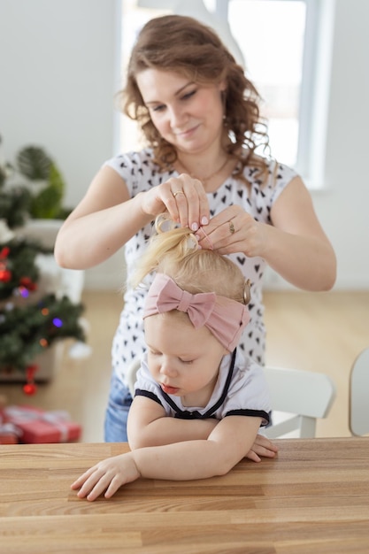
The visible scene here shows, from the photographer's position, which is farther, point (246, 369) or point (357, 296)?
point (357, 296)

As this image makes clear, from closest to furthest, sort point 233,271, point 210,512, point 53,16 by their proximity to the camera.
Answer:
point 210,512 < point 233,271 < point 53,16

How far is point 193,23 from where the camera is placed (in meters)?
1.67

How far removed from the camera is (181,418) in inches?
49.1

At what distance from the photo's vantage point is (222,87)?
1.73 m

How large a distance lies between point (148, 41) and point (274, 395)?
83 centimetres

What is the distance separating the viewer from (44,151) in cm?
524

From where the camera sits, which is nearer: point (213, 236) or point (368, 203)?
point (213, 236)

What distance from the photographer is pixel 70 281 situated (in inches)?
160

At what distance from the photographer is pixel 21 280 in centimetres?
344

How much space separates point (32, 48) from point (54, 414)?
3097 millimetres

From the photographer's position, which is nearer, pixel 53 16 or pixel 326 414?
pixel 326 414

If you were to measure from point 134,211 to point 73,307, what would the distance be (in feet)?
7.09

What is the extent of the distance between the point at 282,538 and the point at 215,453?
199 mm

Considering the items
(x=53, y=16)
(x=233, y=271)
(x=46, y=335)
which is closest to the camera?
(x=233, y=271)

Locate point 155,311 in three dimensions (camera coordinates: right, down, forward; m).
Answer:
(-0.04, 0.05, 1.14)

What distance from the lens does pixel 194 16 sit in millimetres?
3162

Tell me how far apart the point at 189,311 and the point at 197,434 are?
221 mm

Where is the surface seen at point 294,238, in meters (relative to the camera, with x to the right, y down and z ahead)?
(0.22, -0.08, 1.52)

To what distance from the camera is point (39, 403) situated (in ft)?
11.5

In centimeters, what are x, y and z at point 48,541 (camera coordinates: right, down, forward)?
(-17, 34, 95)

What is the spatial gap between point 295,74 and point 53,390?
11.5 ft

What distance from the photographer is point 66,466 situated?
1148mm
